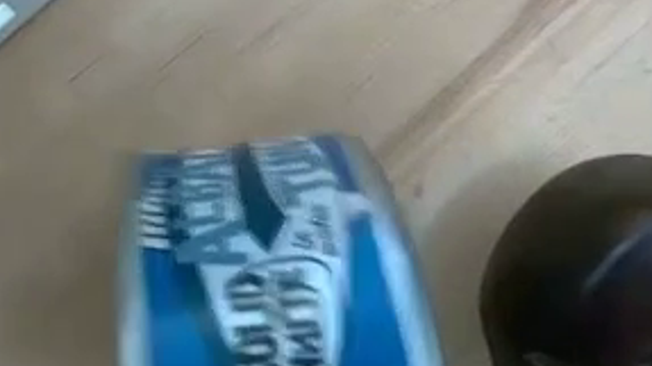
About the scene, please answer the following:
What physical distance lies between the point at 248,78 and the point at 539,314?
0.076 m

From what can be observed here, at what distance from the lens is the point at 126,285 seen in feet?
0.253

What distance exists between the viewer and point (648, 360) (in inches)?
4.48

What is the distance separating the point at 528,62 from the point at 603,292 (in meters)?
0.065

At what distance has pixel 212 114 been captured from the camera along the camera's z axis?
0.155m

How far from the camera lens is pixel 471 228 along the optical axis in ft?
0.528

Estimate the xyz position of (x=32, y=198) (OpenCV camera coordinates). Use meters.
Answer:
(-0.061, 0.003, 0.150)

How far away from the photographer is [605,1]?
0.165 meters

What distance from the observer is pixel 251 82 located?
15.6 cm

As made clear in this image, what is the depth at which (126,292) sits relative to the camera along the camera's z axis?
77 mm

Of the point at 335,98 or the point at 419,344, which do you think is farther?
the point at 335,98

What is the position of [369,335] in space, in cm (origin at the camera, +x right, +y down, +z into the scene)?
(0.4, 1.6, 7.4)

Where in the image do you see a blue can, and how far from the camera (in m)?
(287,360), 0.072 m

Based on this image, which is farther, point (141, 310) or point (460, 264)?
point (460, 264)

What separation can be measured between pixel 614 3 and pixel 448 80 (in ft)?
0.132

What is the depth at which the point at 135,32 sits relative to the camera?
0.153 m

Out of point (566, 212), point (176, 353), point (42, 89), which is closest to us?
point (176, 353)
